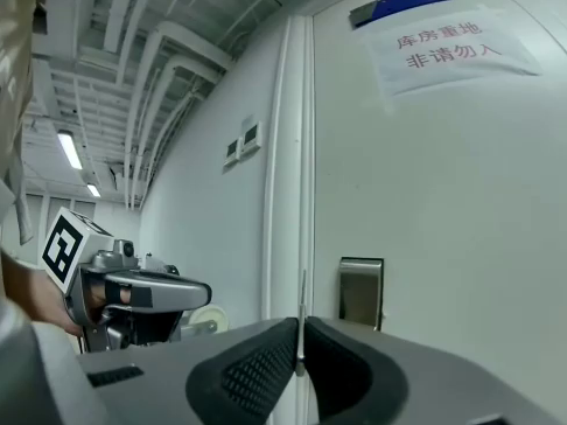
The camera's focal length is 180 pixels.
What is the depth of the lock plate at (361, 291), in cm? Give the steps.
Physical size ~ 6.8 cm
Edges: (338, 293), (382, 293)
Apparent size = 382 - 338 = 44 px
Depth = focal length * physical size / apparent size = 180 * 6.8 / 44 = 27.8 cm
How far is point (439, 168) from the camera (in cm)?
20.6
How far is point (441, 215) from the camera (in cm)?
20.3
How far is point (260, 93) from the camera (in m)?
0.512
